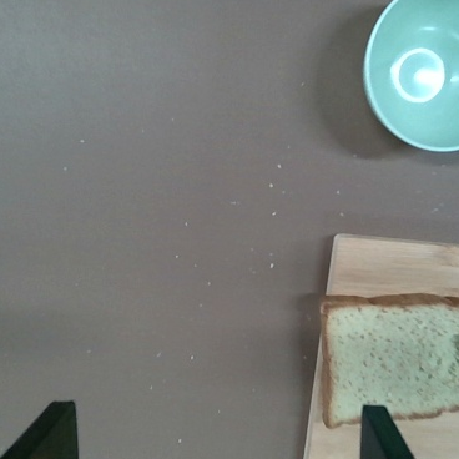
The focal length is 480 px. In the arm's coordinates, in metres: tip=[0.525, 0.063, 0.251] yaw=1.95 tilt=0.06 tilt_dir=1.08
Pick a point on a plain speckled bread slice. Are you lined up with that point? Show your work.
Plain speckled bread slice: at (405, 358)
Going straight down, the gripper lands at: (227, 262)
Offset right in the picture ≈ 0.147 m
Offset up in the picture ≈ -0.078 m
Picture right, in the arm's axes = (cos(yaw), sin(yaw)) = (cos(1.95), sin(1.95)) = (-0.370, 0.929)
Picture up, in the arm's axes = (-sin(yaw), cos(yaw)) = (-0.929, -0.370)
Move = offset right × picture right + offset up × picture up = 0.147 × (-0.370, 0.929) + (-0.078) × (-0.929, -0.370) = (0.018, 0.165) m
New position = tip + move = (0.525, 0.063) + (0.018, 0.165) = (0.543, 0.228) m
Distance to move = √(0.018² + 0.165²) = 0.166 m
Lined up (within 0.02 m)? 0.166 ≥ 0.02, so no
